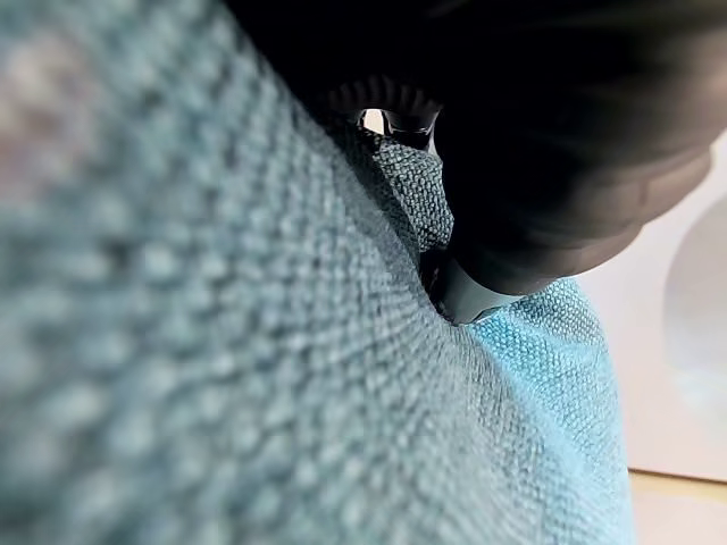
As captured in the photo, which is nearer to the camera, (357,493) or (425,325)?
(357,493)

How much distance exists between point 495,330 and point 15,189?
0.108 m

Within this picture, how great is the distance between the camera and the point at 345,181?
68 millimetres

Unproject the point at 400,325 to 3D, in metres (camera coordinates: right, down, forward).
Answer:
(0.006, 0.007, 0.071)

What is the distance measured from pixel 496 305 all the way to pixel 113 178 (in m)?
0.078

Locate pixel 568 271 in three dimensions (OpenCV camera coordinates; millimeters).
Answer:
(39, -4, 71)

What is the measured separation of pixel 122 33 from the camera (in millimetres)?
39

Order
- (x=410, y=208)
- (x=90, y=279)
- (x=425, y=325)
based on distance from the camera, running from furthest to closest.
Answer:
(x=410, y=208), (x=425, y=325), (x=90, y=279)

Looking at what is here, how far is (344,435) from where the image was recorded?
0.167 feet

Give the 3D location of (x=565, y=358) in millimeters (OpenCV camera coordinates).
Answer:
(61, 21, 113)

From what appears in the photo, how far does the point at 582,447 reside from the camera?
10.7 cm

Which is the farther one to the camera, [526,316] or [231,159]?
[526,316]

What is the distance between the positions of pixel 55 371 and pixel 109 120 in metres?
0.027

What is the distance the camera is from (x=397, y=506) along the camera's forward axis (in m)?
0.053

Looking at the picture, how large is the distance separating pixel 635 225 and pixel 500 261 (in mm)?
23

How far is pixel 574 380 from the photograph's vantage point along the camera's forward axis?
11.2 centimetres

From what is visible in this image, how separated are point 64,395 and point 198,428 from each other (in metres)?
0.013

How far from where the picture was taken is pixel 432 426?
66 millimetres

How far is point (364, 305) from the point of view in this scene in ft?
0.208

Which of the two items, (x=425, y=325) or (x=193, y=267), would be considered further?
(x=425, y=325)

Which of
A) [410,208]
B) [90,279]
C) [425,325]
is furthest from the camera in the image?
[410,208]

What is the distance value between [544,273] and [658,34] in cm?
4.1

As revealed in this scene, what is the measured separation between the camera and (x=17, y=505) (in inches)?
1.29
